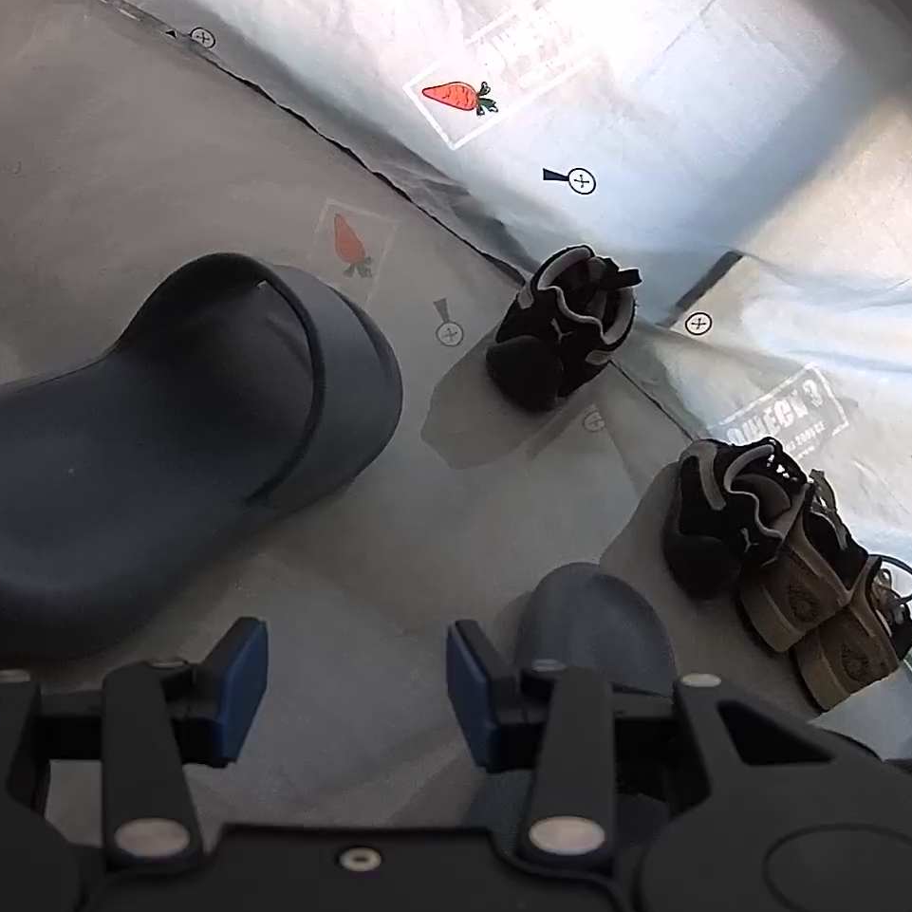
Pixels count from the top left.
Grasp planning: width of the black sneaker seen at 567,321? 0.077 meters.
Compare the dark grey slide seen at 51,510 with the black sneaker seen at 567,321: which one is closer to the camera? The dark grey slide.
